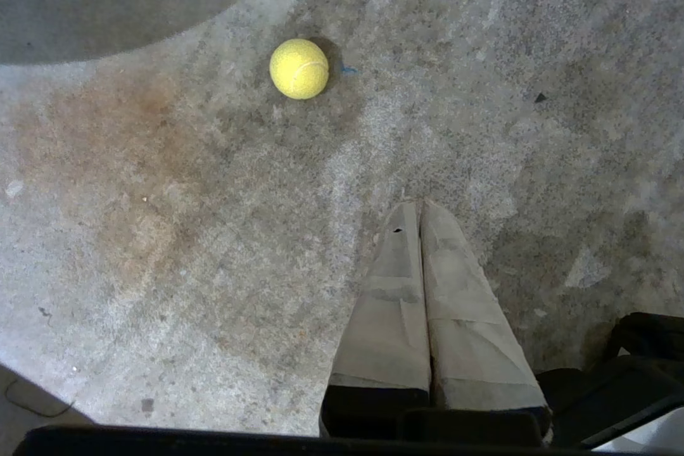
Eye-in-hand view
**More than 10cm wide: is that true of the tennis ball?**
No

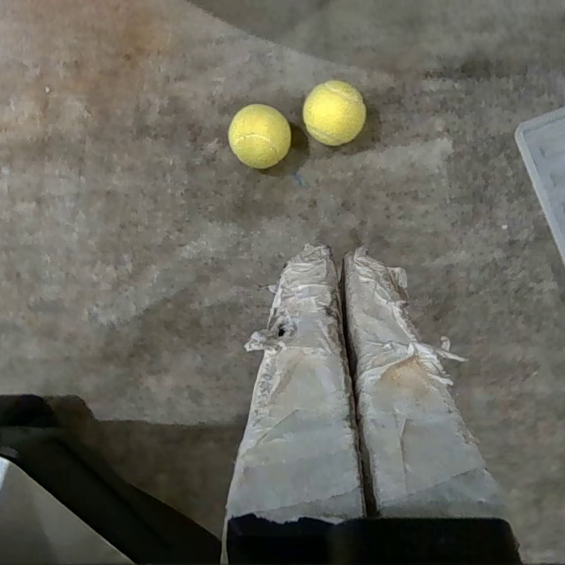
**More than 10cm wide: is that true of the fuzzy yellow-green tennis ball at (x=335, y=109)?**
No

